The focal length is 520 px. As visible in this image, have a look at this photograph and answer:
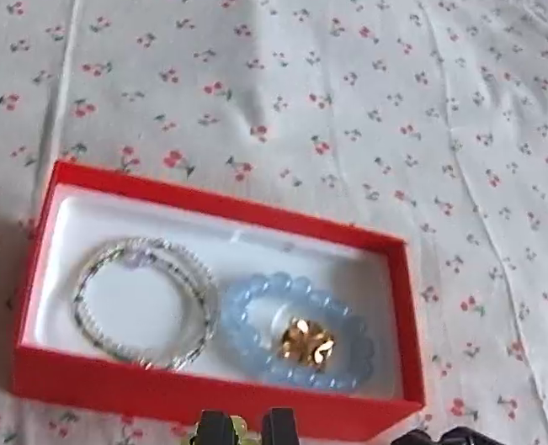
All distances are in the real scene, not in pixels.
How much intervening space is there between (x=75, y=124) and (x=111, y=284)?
0.12 metres

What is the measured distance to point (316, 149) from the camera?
0.41m

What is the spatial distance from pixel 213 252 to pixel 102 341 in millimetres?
72

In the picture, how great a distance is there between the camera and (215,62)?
1.344 feet

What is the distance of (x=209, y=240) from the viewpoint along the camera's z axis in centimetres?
29.6

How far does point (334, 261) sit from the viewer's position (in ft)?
1.03

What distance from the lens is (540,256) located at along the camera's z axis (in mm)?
436

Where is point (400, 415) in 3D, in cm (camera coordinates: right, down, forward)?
(5.8, 8.8, 27.1)

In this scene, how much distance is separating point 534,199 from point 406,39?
170 mm

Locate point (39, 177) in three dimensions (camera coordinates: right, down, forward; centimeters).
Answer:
(-12.6, -2.6, 31.7)

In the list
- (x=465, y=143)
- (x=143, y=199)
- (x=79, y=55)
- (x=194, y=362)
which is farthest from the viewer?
(x=465, y=143)

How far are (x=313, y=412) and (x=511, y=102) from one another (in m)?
0.38

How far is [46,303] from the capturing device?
0.801 ft

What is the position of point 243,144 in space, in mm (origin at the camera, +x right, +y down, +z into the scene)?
(-19, -48, 380)

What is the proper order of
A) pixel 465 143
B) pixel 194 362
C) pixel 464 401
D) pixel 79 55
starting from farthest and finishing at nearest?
pixel 465 143 > pixel 79 55 > pixel 464 401 > pixel 194 362

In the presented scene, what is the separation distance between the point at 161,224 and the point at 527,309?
257 millimetres

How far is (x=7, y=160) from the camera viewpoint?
1.033 feet

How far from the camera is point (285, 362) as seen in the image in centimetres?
26.8

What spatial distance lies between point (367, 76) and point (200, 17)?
137 mm

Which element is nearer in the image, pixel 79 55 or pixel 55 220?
pixel 55 220

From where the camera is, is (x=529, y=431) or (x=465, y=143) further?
(x=465, y=143)

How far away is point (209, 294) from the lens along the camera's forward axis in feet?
0.92

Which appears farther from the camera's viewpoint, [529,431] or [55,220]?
[529,431]
